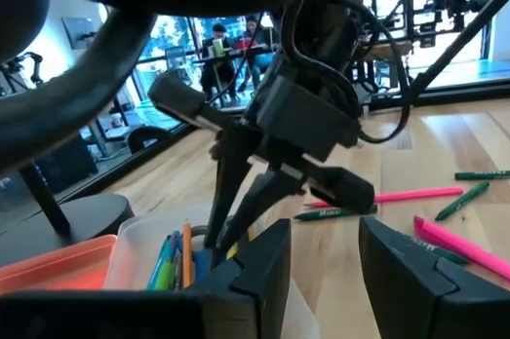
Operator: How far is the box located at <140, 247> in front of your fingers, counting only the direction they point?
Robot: About 7.1 inches.
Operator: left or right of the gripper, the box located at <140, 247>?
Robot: Left.
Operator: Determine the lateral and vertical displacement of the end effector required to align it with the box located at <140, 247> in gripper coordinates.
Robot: Left: 6.7 inches, then down: 4.7 inches.
